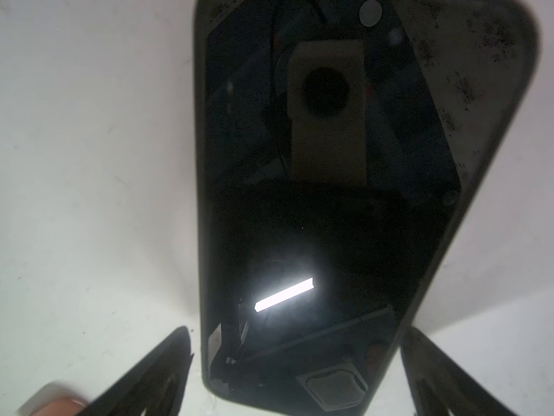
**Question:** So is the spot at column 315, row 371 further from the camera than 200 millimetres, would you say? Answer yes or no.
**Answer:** no

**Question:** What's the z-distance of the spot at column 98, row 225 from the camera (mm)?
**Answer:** 93 millimetres

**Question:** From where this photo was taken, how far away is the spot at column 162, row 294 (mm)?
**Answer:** 103 millimetres

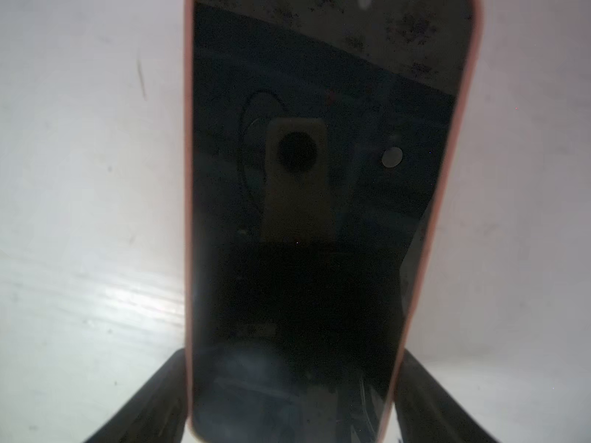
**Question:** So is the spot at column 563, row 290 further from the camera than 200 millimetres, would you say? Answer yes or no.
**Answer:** no

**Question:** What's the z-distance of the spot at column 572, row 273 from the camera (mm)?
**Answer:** 98 millimetres

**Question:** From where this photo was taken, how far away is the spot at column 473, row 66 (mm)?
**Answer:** 78 millimetres

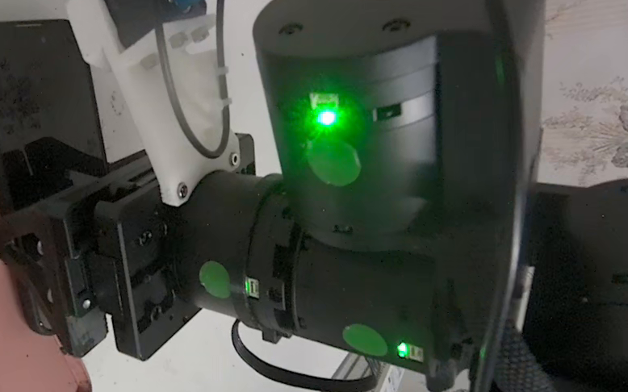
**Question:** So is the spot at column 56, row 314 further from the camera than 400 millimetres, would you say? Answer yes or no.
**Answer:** no

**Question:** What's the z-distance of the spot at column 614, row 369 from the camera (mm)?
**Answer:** 160 millimetres

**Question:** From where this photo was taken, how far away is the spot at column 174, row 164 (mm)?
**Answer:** 218 millimetres

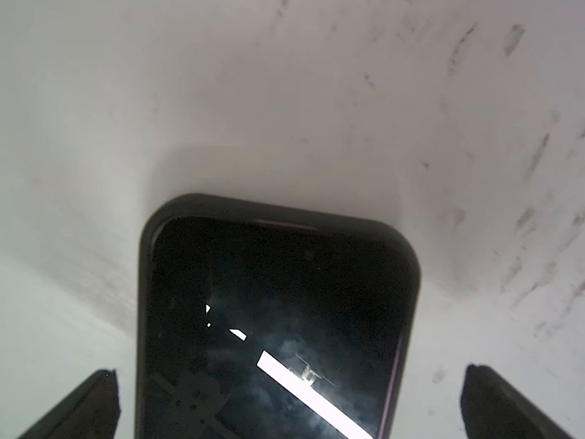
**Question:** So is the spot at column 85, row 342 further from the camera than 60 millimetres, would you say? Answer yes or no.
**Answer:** yes

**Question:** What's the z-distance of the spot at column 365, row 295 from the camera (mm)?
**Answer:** 103 millimetres

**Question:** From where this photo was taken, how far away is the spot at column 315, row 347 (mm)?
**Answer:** 108 millimetres

